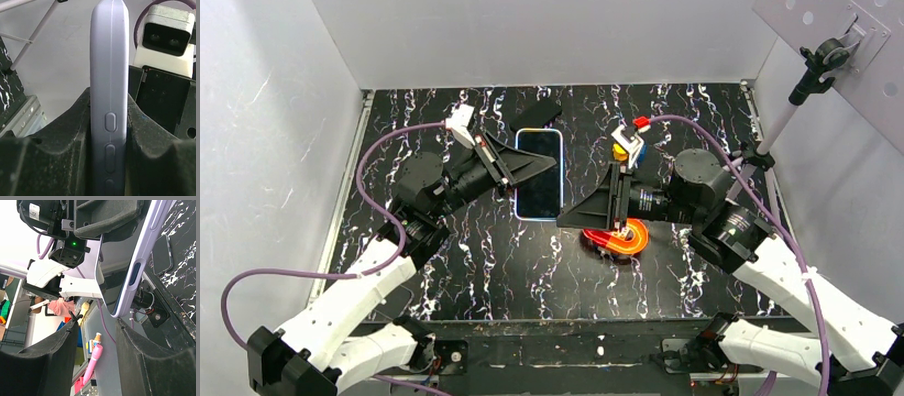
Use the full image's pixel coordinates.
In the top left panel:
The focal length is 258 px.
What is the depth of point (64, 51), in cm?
76.5
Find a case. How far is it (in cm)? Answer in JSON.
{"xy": [109, 69], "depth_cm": 7.7}
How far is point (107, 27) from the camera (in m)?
0.08
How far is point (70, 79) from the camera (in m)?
0.80
